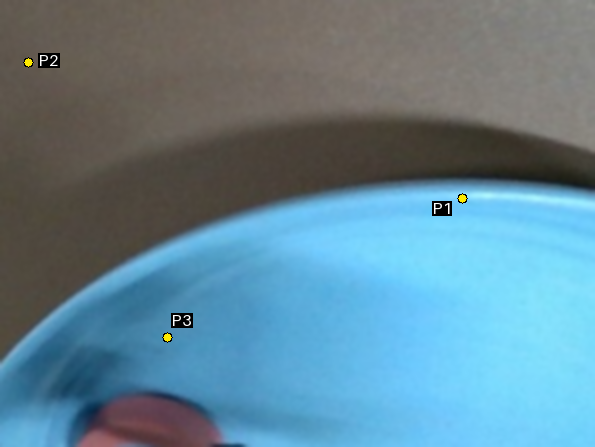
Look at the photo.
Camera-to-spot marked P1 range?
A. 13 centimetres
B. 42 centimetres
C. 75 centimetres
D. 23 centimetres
A.
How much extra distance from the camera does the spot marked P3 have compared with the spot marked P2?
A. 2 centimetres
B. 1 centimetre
A.
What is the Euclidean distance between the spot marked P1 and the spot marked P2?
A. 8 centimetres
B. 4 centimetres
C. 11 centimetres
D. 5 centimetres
A.
